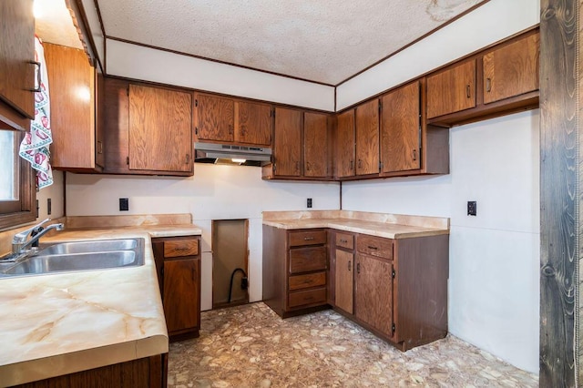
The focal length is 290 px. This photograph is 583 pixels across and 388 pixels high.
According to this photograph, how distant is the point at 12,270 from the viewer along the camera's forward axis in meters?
1.32

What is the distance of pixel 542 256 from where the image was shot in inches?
64.3

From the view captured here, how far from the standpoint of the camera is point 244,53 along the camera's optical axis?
2830 mm

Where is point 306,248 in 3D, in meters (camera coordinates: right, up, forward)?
(0.15, -0.54, 2.90)

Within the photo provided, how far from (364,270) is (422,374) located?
0.83 metres

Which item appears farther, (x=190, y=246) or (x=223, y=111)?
(x=223, y=111)

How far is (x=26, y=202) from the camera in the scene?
5.58ft

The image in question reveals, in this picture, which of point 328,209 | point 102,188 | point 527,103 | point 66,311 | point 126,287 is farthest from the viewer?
point 328,209

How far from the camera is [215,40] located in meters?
2.60

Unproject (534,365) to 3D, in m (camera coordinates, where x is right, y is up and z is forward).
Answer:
(1.61, -1.14, 1.94)

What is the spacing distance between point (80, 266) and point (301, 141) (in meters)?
2.32

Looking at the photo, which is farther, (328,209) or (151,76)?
(328,209)

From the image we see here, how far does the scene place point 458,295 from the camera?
95.5 inches

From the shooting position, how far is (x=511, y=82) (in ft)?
6.00

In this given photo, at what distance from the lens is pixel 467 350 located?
7.40 feet

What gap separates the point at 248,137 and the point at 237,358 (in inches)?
77.4

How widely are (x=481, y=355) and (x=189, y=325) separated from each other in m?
2.26

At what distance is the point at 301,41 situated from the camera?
2.61 m

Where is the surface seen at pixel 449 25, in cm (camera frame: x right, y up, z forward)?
(124, 132, 230)

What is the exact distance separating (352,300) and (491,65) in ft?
6.95

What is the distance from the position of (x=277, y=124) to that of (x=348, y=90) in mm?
975

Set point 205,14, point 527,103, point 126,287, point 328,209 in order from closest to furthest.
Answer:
point 126,287 → point 527,103 → point 205,14 → point 328,209

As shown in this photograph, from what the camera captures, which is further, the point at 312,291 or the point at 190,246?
the point at 312,291
